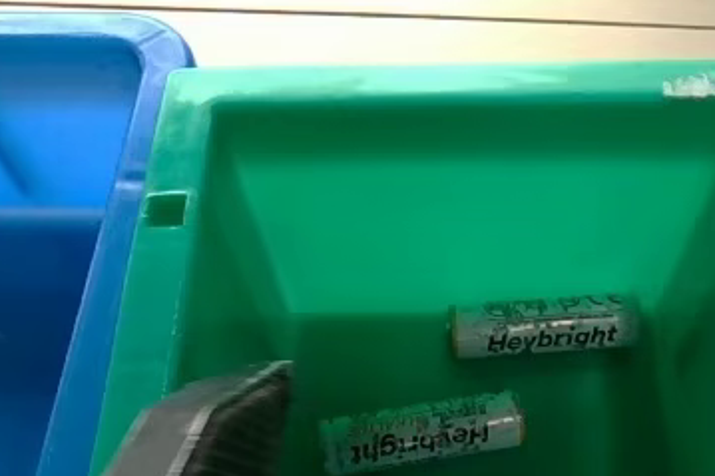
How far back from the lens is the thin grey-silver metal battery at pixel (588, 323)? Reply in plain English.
Seen from the camera, the thin grey-silver metal battery at pixel (588, 323) lies at a depth of 20.5 centimetres.

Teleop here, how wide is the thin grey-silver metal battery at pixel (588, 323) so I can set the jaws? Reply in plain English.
The estimated width of the thin grey-silver metal battery at pixel (588, 323) is 1.4 centimetres.

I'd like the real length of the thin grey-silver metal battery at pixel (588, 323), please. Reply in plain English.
The true length of the thin grey-silver metal battery at pixel (588, 323), not its pixel size, is 4.9 centimetres.

